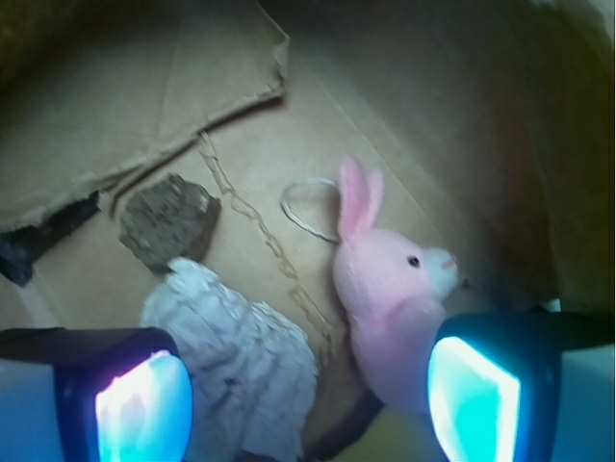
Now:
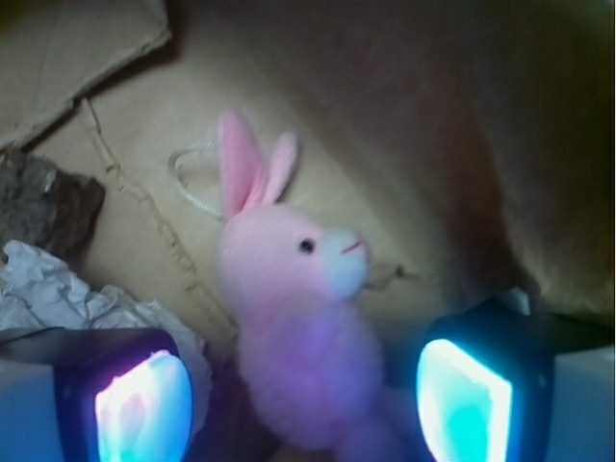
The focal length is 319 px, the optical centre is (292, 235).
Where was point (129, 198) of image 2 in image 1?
[242, 217]
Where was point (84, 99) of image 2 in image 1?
[203, 132]
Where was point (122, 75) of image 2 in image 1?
[237, 115]
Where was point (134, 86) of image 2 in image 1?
[247, 124]
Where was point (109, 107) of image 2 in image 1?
[224, 140]
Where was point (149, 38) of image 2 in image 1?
[268, 89]
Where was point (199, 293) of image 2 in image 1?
[300, 296]
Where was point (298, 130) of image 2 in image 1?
[380, 166]
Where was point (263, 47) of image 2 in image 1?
[352, 98]
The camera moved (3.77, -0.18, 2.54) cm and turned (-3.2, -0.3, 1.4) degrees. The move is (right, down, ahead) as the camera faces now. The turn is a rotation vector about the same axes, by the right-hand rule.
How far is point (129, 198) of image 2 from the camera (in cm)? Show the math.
In image 1: (242, 217)
Lens distortion: small
With the camera's turn undone = (242, 217) rotated by (3.2, 0.3, -1.4) degrees = (243, 200)
Disparity in x = 243 - 129 = 114 px
Pixels from centre = 243 - 292 = -49 px
Depth = (focal length * move right - pixels from centre * move ahead) / disparity = (319 * 3.77 - (-49) * 2.54) / 114 = (1202.63 - (-124.46)) / 114 = 1327.09 / 114 = 11.6 cm
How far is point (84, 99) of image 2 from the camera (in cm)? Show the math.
In image 1: (203, 132)
Lens distortion: too large to triangulate
Depth by eye ~ 11.2 cm
